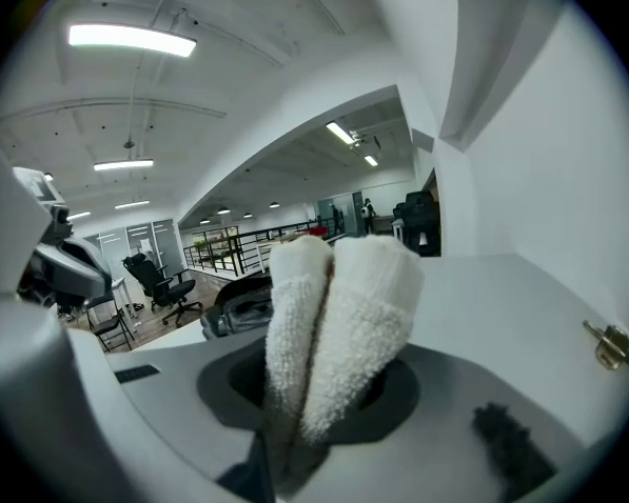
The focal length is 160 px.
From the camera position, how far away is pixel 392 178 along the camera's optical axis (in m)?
5.020

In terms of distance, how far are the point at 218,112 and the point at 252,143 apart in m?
1.288

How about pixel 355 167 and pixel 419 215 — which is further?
pixel 355 167

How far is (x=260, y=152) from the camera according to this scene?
2013 millimetres

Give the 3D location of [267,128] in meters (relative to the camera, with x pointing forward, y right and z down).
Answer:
(1.826, -0.657, -1.704)

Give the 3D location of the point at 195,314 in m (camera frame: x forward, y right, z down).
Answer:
(1.978, -1.787, 0.951)

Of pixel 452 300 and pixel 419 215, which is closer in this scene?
pixel 452 300

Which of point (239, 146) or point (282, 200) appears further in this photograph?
point (282, 200)

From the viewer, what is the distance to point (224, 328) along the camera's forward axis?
226 millimetres

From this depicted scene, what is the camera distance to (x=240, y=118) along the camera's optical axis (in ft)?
6.851

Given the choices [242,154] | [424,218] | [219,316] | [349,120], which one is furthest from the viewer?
[349,120]

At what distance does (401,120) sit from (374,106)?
0.634 m

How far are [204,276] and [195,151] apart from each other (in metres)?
3.635

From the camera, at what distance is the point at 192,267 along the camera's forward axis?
17.859ft

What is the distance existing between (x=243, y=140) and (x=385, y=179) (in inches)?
190.43

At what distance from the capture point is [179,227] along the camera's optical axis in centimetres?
515.4

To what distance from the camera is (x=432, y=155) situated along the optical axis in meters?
1.122

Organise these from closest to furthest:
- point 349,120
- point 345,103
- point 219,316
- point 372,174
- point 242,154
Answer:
point 219,316 < point 345,103 < point 242,154 < point 349,120 < point 372,174

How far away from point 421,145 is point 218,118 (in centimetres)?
361.3

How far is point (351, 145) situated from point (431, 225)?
313.5cm

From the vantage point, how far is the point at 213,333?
0.222m

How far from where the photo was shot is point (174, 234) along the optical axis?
16.755 ft

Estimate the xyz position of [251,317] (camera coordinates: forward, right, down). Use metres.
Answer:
(0.238, -0.102, 0.107)
